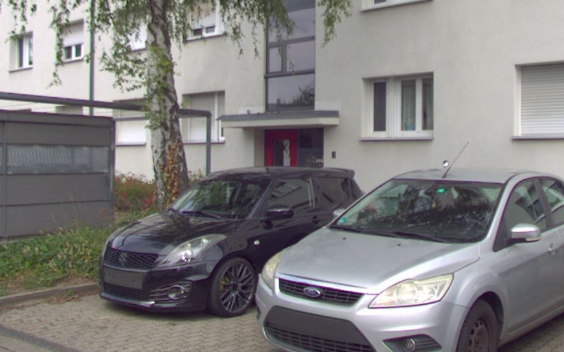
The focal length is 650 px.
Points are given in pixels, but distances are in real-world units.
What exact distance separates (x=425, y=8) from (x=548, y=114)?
10.5 feet

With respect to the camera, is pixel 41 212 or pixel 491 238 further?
pixel 41 212

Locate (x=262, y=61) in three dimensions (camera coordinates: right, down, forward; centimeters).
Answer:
(-46, -275, 1579)

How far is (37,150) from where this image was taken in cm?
1217

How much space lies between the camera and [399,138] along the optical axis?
44.4ft

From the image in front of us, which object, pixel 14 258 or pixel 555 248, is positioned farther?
pixel 14 258

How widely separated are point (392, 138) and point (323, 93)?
196 centimetres

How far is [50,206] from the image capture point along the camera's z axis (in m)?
12.4

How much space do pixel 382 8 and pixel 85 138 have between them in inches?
260

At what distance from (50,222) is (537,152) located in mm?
9051

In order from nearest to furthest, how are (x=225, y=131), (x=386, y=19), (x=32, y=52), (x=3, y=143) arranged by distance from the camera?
(x=3, y=143) < (x=386, y=19) < (x=225, y=131) < (x=32, y=52)

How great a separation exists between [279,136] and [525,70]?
248 inches

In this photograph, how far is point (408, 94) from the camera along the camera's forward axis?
44.8 ft

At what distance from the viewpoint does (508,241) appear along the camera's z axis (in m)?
4.86

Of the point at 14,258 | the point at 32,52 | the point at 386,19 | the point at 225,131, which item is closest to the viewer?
the point at 14,258

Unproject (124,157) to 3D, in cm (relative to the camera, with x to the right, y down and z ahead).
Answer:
(-471, -56, 1954)

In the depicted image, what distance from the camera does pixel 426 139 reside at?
12.7 metres

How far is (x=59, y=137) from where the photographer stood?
12500mm

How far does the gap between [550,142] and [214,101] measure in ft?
29.8

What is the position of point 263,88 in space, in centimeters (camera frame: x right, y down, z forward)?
(-45, -208, 1578)

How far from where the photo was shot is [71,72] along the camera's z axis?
2165 centimetres

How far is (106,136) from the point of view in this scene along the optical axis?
523 inches

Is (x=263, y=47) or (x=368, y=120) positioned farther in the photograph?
(x=263, y=47)
